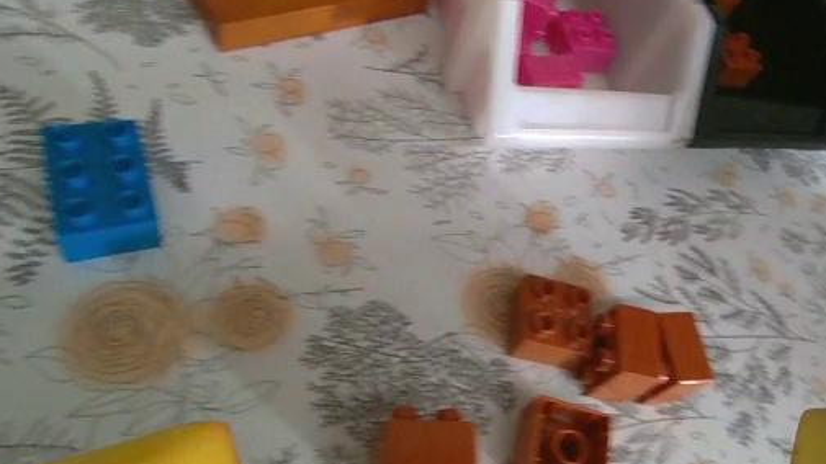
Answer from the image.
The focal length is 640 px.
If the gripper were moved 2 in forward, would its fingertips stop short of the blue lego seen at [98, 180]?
yes
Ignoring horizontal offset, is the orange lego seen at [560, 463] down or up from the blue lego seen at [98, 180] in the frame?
down
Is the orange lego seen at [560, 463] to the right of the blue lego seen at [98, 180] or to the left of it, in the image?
right
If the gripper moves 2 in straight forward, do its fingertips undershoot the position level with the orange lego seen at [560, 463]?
yes
